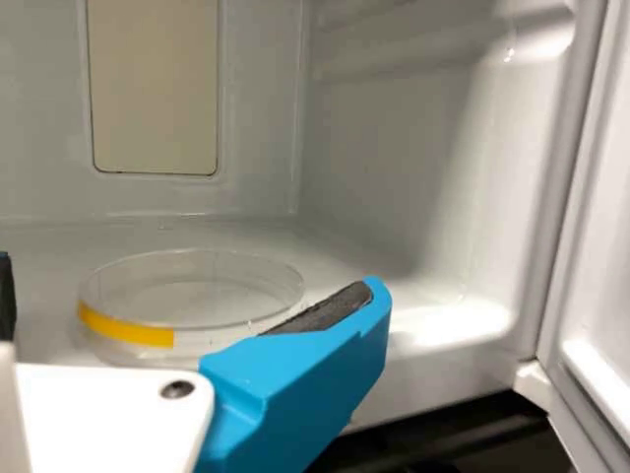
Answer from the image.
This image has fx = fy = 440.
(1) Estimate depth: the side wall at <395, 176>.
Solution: 32.2 cm
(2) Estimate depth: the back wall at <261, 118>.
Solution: 43.0 cm
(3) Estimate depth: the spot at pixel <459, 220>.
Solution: 26.3 cm
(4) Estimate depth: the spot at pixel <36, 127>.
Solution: 35.5 cm
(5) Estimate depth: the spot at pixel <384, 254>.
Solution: 34.0 cm
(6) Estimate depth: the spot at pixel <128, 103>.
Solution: 38.2 cm
